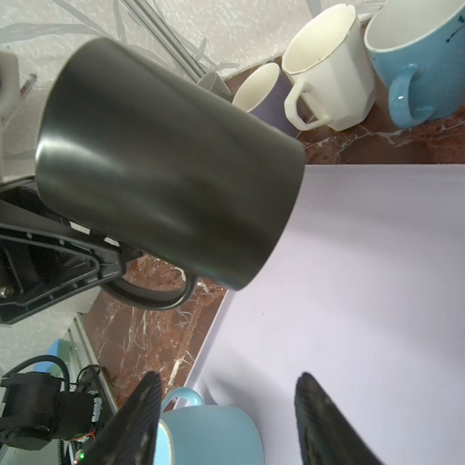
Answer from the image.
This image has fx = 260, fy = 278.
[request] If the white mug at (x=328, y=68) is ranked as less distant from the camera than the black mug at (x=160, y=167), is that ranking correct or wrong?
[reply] wrong
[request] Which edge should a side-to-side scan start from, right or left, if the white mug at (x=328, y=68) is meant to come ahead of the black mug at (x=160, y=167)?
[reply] right
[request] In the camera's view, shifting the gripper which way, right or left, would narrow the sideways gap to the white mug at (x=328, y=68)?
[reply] right
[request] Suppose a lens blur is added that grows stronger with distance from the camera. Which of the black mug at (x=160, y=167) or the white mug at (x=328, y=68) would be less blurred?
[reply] the black mug
